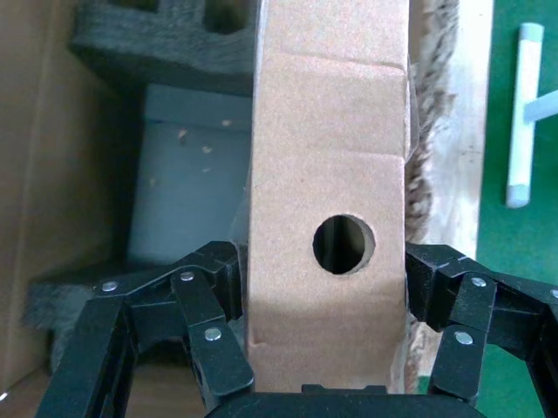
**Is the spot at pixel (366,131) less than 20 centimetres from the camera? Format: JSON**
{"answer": true}

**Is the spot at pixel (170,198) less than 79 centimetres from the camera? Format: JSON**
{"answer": true}

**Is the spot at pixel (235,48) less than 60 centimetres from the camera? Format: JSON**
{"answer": true}

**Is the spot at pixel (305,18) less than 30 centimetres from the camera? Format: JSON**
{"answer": true}

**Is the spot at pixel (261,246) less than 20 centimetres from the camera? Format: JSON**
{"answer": true}

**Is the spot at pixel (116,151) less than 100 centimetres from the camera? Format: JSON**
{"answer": true}

